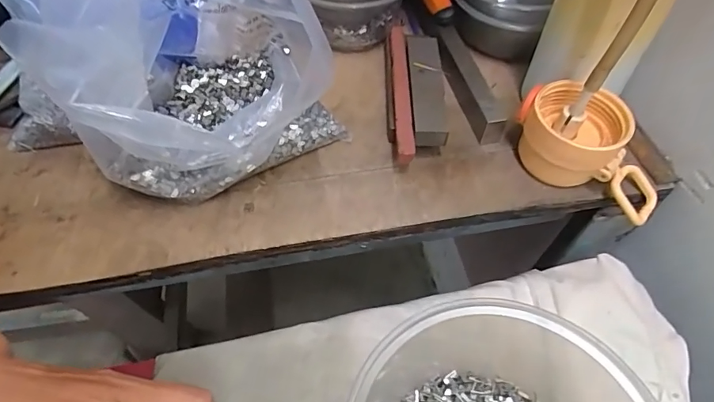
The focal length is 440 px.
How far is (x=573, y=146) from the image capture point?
0.921ft

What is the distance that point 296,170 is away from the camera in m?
0.328

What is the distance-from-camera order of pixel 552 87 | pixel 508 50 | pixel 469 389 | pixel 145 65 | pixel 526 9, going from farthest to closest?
1. pixel 508 50
2. pixel 526 9
3. pixel 552 87
4. pixel 145 65
5. pixel 469 389

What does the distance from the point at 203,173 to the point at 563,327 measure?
0.234 m

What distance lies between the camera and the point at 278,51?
334 mm

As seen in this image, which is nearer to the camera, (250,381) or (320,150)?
(250,381)

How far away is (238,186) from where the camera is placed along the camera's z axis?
0.318 metres

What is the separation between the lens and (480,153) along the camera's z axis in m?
0.342

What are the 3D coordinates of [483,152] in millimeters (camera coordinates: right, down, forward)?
(98, -38, 342)

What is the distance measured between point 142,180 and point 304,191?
0.107 m

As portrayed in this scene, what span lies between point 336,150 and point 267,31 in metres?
0.123

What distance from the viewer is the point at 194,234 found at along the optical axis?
0.294 m

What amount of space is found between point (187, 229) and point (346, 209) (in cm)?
10.8

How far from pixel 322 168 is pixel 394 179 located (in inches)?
2.13

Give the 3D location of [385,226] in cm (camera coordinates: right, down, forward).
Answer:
(2.0, 1.8, 30.2)

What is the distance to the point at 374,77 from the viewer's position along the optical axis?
15.12 inches

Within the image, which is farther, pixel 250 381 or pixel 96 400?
pixel 250 381

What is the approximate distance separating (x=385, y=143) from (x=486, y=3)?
0.145 metres

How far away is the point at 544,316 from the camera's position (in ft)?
0.721

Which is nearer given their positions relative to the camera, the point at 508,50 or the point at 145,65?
the point at 145,65

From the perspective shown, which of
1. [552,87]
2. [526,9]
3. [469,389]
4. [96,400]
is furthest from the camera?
[526,9]

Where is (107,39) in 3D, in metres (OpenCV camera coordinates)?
(-0.158, -0.102, 0.279)

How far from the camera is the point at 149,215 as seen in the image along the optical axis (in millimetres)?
305
